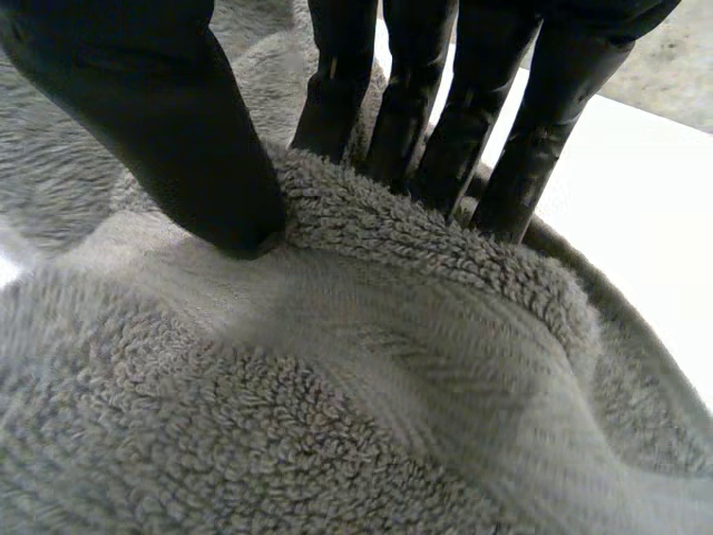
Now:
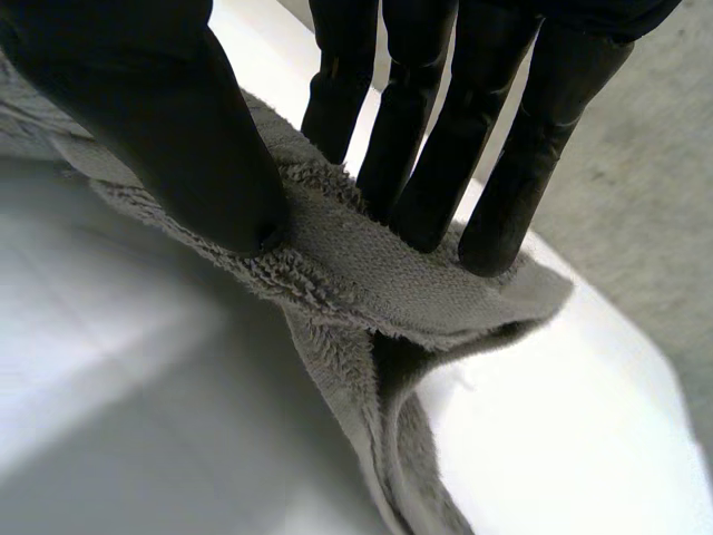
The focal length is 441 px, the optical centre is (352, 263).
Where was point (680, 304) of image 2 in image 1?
out of view
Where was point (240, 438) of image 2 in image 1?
out of view
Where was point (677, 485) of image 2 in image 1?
out of view
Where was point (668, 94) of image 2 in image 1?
out of view
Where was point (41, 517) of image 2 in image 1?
out of view
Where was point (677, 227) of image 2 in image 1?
out of view
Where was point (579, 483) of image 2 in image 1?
out of view
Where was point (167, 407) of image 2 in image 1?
out of view
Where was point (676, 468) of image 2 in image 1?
out of view
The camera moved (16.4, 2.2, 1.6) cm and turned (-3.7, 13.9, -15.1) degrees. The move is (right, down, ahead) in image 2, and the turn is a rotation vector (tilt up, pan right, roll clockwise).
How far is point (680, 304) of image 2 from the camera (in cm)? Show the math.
Same point in image 1: out of view, so can't triangulate
Depth ≈ 54.7 cm
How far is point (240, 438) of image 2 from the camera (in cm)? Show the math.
Same point in image 1: out of view, so can't triangulate
Depth ≈ 17.5 cm
